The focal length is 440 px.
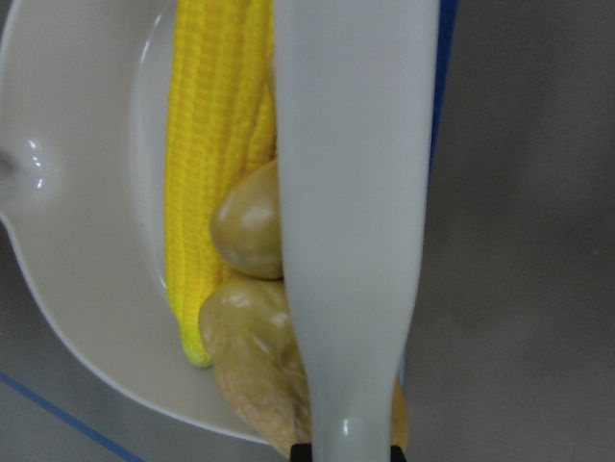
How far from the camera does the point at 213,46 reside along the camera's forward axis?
15.2 cm

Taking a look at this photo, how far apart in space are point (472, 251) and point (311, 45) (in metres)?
0.115

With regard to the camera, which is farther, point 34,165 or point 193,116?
point 34,165

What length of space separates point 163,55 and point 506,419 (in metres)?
0.237

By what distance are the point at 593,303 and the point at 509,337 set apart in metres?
0.033

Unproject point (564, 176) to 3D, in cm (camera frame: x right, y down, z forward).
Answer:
(9.2, -1.9, 15.9)

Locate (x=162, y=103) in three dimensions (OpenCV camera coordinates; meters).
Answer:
(-0.078, -0.067, 0.237)

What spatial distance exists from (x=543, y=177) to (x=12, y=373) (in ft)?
1.468

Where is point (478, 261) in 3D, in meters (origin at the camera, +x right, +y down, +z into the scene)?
(0.068, 0.013, 0.179)

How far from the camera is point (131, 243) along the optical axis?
0.251 meters

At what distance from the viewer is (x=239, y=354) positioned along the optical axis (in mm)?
153

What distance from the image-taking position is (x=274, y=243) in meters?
0.140

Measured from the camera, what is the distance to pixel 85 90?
0.226m

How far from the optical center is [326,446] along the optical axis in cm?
12.5

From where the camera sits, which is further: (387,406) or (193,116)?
(193,116)

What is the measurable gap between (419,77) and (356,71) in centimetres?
1.6

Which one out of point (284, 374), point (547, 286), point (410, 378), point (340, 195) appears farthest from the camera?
point (410, 378)

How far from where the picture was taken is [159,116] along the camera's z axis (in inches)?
9.46

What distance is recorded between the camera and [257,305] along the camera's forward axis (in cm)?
14.9

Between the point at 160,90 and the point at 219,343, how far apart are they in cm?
14.5

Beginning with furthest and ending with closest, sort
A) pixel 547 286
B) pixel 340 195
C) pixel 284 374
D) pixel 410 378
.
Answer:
1. pixel 410 378
2. pixel 547 286
3. pixel 284 374
4. pixel 340 195

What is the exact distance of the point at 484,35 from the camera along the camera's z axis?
0.161 meters

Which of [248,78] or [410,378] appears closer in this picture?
[248,78]
